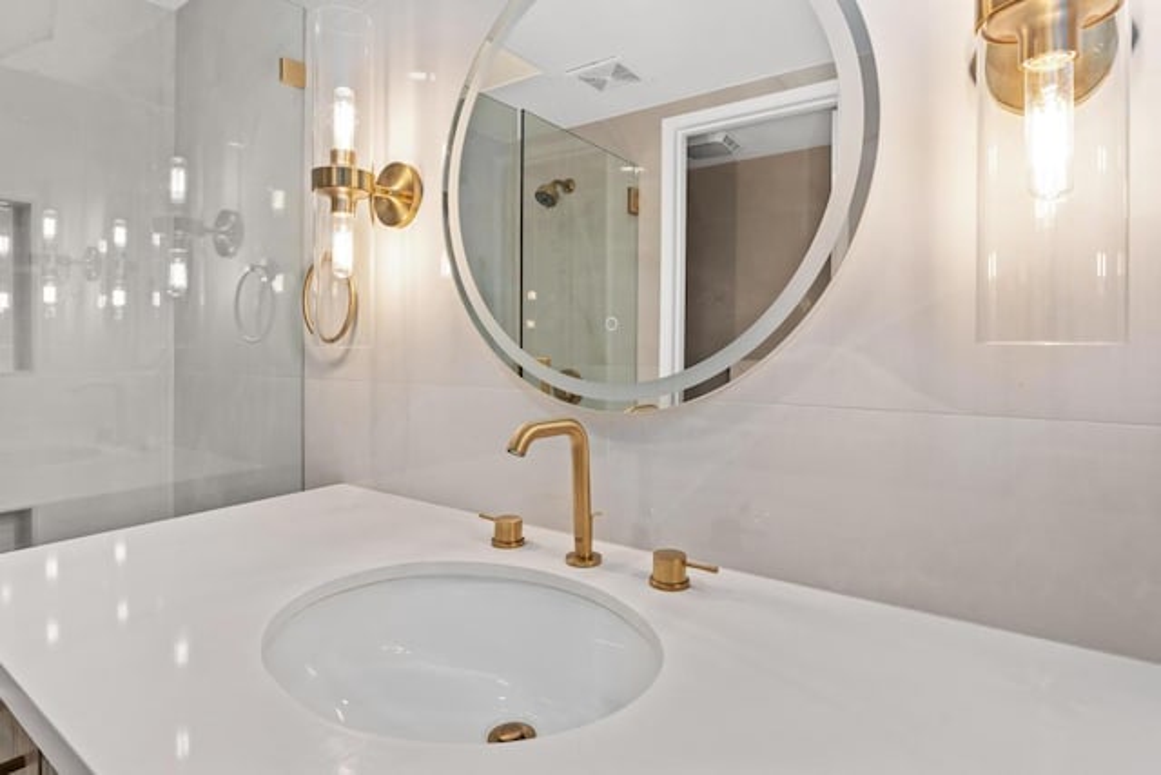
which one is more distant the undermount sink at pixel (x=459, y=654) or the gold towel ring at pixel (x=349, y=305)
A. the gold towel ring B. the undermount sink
A. the gold towel ring
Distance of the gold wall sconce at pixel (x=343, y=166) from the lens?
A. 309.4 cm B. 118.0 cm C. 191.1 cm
B. 118.0 cm
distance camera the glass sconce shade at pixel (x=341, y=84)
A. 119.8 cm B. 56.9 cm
A. 119.8 cm
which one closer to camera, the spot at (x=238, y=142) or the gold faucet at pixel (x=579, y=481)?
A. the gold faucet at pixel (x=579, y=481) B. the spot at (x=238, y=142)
A. the gold faucet at pixel (x=579, y=481)
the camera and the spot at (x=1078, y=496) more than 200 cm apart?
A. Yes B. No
B. No
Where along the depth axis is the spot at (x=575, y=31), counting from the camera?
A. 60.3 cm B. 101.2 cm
B. 101.2 cm
